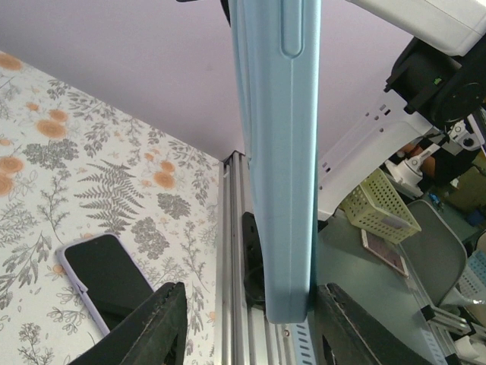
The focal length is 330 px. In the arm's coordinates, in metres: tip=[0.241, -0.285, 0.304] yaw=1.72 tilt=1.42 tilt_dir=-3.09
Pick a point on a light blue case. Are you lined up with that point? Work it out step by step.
Light blue case: at (276, 24)
Going straight down, the gripper lands at: (251, 300)
Error right in the picture ≈ -0.034 m, ignoring height (the point only appears right of the landing spot because of the viewpoint)
Error up in the picture ≈ 0.009 m
Picture right, in the arm's axes = (cos(yaw), sin(yaw)) = (cos(1.72), sin(1.72)) = (-0.149, 0.989)
Picture up, in the arm's axes = (-sin(yaw), cos(yaw)) = (-0.989, -0.149)
Move = error right × picture right + error up × picture up = -0.034 × (-0.149, 0.989) + 0.009 × (-0.989, -0.149) = (-0.004, -0.035) m
New position = tip + move = (0.241, -0.285) + (-0.004, -0.035) = (0.237, -0.320) m
Distance to move = √((-0.004)² + (-0.035)²) = 0.035 m
Lined up (within 0.02 m)? 0.035 ≥ 0.02, so no
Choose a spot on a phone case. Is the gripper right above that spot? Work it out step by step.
Phone case: at (79, 287)
Going straight down, the gripper lands at: (251, 300)
Error right in the picture ≈ -0.044 m
Error up in the picture ≈ 0.169 m
Picture right, in the arm's axes = (cos(yaw), sin(yaw)) = (cos(1.72), sin(1.72)) = (-0.149, 0.989)
Picture up, in the arm's axes = (-sin(yaw), cos(yaw)) = (-0.989, -0.149)
Move = error right × picture right + error up × picture up = -0.044 × (-0.149, 0.989) + 0.169 × (-0.989, -0.149) = (-0.161, -0.069) m
New position = tip + move = (0.241, -0.285) + (-0.161, -0.069) = (0.080, -0.354) m
Distance to move = √((-0.161)² + (-0.069)²) = 0.175 m
Lined up (within 0.02 m)? 0.175 ≥ 0.02, so no
